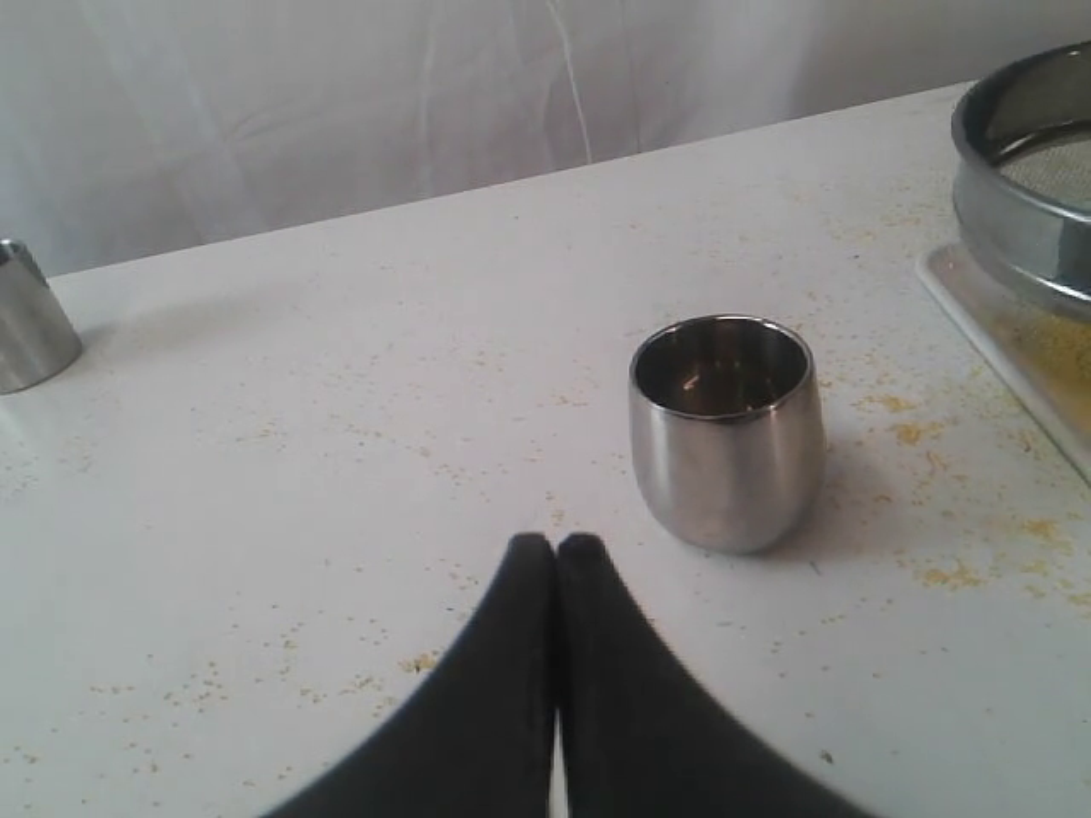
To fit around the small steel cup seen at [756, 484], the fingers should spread seven centimetres.
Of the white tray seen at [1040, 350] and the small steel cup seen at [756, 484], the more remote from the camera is the white tray.
